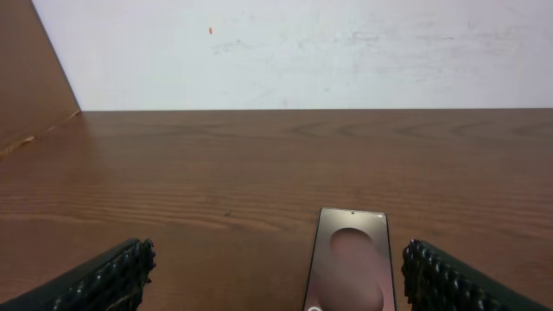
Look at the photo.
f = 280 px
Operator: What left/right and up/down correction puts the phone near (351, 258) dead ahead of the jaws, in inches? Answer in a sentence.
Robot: Lining up the fingers on the phone near (351, 258) means moving them 2.8 in right and 5.4 in down.
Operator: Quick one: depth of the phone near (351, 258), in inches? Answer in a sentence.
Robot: The depth at the phone near (351, 258) is 10.7 in.
